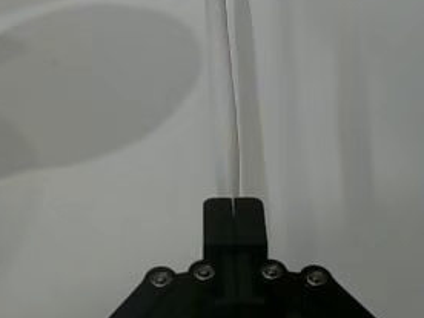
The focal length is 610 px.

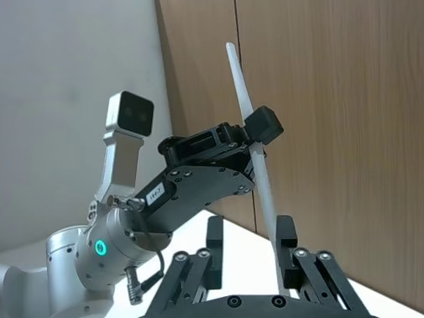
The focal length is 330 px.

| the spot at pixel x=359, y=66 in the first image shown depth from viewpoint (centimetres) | 27.2 |
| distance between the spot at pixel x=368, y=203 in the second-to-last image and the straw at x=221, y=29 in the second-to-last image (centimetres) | 10.4 |
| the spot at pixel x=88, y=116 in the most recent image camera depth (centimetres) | 89.8 |
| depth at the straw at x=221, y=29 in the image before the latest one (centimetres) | 27.9 |
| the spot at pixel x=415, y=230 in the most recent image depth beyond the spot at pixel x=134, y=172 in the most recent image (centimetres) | 8.2 |
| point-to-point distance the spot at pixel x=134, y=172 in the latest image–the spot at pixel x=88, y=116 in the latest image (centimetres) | 62.8 |
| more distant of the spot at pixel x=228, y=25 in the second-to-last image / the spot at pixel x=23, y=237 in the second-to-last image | spot at pixel x=228, y=25 in the second-to-last image |
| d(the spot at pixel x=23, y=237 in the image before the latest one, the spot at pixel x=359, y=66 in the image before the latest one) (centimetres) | 16.0 |
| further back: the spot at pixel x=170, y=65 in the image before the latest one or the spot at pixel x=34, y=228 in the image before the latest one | spot at pixel x=170, y=65 in the image before the latest one |
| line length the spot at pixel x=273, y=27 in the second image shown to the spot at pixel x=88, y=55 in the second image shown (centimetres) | 52.9 |
